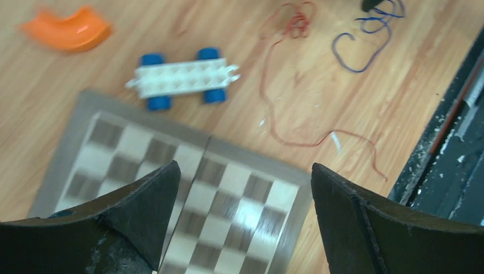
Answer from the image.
Q: How far does the toy car near x=162, y=81 sit from the gripper fingertips?
A: 0.169 m.
Q: teleop check: sideways distance from claw to the matte chessboard near x=241, y=208?
A: Left: 0.005 m.
Q: How far must you still advance to be level with the matte chessboard near x=241, y=208?
A: 0.038 m.
